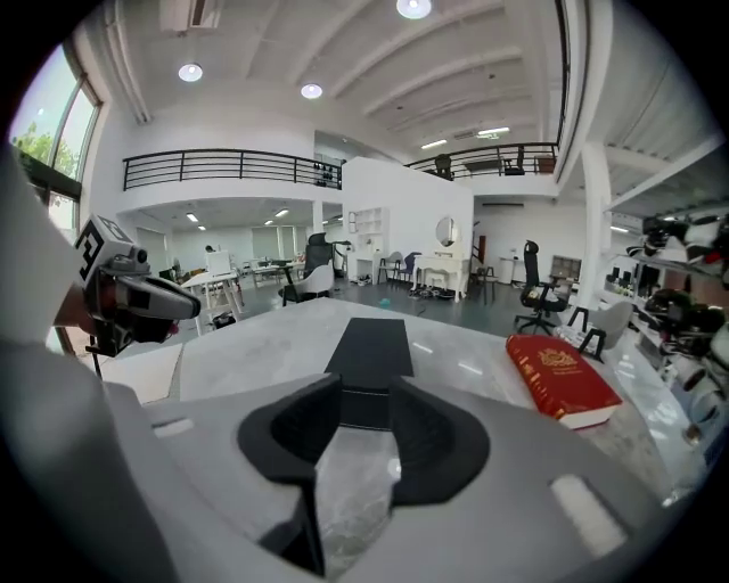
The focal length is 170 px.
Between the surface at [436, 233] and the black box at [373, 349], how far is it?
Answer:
3.66 m
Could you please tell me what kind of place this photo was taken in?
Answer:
It was taken in a large, white, open-plan indoor workspace with an upper level behind black railings.
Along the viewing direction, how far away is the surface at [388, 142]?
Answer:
6.12 m
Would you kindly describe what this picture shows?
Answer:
A gripper with dark jaws is over a pale tabletop that holds a flat black rectangular object and a red book with gold markings, with chairs and desks in the room beyond.
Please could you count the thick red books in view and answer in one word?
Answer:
One
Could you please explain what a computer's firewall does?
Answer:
A firewall monitors network traffic and blocks connections that its rules do not allow.
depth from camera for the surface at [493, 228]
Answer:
4.11 m
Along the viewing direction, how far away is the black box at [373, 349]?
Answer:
0.29 m
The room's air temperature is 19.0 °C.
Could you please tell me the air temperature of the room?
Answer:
19.0 °C
